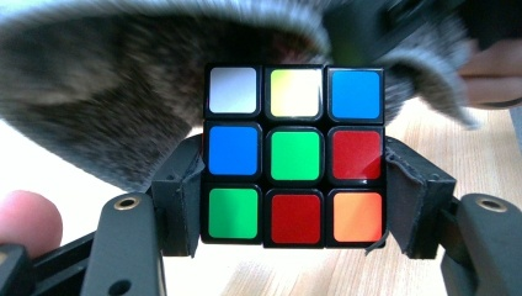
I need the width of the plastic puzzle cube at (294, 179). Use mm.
61 mm
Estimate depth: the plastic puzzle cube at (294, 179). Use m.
0.089 m
